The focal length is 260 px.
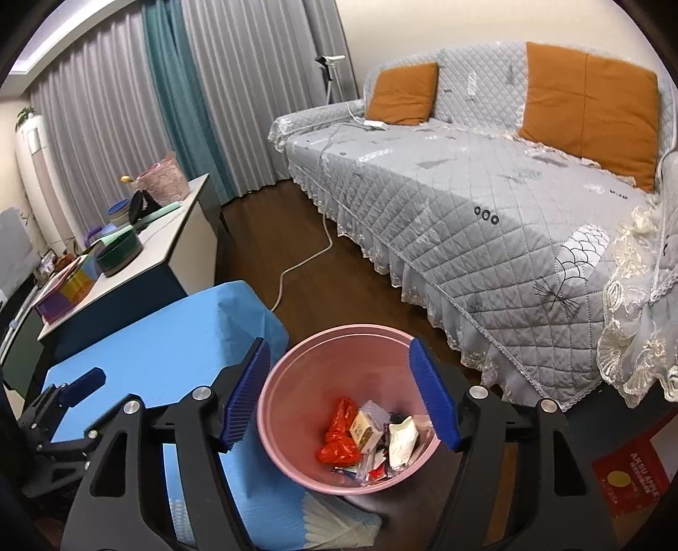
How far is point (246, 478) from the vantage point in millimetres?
211

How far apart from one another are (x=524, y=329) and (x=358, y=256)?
2.538 ft

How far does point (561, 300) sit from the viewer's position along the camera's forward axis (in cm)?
24.0

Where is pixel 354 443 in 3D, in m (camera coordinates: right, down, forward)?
(0.030, 0.305, 0.411)

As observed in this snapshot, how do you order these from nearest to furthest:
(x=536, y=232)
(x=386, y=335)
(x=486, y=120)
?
(x=536, y=232) < (x=386, y=335) < (x=486, y=120)

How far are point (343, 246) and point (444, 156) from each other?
653mm

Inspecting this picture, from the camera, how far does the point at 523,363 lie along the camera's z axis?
0.340 m

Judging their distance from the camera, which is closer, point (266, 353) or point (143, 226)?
point (266, 353)

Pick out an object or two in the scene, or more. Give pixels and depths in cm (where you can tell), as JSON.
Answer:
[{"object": "grey quilted sofa", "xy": [488, 199], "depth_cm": 34.1}, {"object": "white-topped table", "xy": [170, 238], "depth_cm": 53.9}, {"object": "pink basket", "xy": [163, 182], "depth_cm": 80.7}, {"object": "red box", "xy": [631, 478]}, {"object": "dark green bowl", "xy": [118, 255], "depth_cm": 46.6}, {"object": "white cable", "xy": [304, 262]}]

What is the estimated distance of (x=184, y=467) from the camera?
0.044 meters

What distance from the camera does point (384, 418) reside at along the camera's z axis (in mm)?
457

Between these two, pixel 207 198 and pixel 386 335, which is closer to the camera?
pixel 386 335

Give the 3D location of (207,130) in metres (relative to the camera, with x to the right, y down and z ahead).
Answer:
(-1.095, -1.236, 1.719)

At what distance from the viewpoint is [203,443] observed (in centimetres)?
5.3

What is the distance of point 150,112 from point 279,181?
142.0cm

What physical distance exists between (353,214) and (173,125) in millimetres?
1893

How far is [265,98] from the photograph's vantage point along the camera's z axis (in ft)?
5.777

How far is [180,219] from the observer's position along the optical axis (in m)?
0.656
